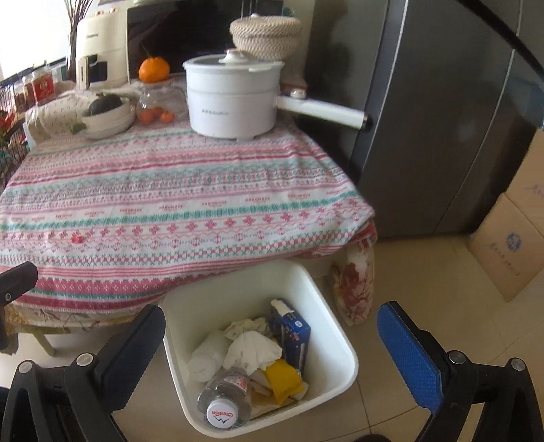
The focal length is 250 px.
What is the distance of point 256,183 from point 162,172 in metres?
0.191

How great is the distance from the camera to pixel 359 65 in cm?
51.6

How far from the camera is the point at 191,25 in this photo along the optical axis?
51.0 centimetres

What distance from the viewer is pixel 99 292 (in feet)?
0.902

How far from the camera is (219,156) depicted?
1.675ft

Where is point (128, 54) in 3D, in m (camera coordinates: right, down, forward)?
(-0.425, -0.510, 0.518)

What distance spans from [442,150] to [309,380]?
2.160 feet

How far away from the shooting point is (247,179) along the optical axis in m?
0.459

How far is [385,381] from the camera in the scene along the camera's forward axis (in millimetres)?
501

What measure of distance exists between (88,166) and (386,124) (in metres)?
0.684

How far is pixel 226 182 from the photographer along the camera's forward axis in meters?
0.447

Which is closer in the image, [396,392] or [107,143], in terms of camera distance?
[396,392]

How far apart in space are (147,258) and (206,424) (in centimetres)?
22.8

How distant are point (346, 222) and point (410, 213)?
46.5cm

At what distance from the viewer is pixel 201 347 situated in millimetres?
377

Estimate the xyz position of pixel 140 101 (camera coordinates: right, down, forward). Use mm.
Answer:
(-371, -355, 571)

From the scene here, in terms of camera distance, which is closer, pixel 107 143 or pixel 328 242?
pixel 328 242

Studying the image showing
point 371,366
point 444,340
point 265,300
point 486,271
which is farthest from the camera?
point 486,271

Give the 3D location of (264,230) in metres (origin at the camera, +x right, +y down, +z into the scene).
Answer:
(-0.014, 0.002, 0.369)

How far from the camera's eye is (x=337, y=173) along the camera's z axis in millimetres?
497

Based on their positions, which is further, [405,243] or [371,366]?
[405,243]

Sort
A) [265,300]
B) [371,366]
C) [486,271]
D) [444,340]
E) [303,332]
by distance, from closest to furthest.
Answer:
[303,332] → [265,300] → [371,366] → [444,340] → [486,271]

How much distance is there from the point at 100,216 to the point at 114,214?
0.093 feet
